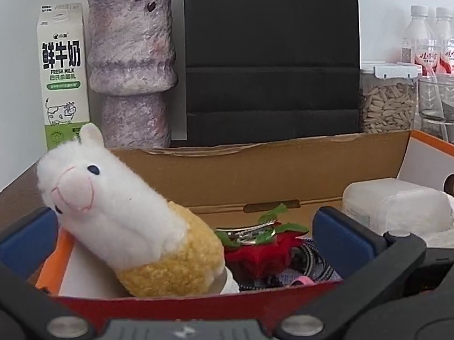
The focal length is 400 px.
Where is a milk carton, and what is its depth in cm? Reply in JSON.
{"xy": [62, 75], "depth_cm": 58.7}
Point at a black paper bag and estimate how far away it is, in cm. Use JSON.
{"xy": [273, 37], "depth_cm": 55.1}
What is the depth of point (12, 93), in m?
0.697
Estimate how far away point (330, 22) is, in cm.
53.6
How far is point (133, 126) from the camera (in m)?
0.585
